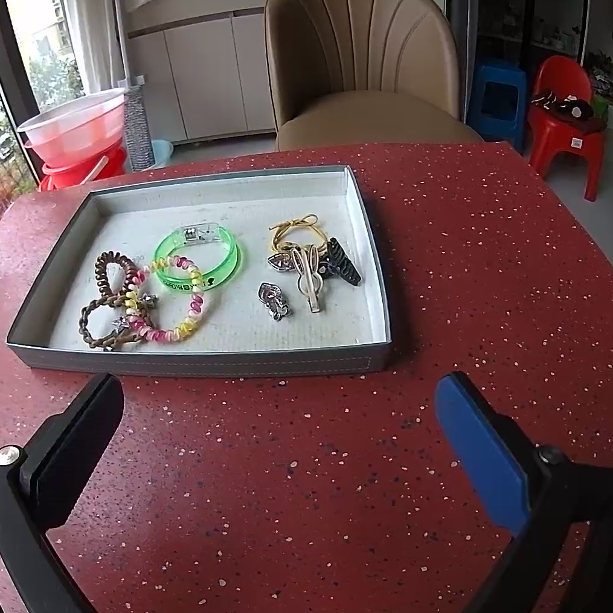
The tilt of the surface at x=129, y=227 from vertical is 89 deg.
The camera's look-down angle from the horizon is 51 deg.
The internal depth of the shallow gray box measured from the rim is 3.1 centimetres.
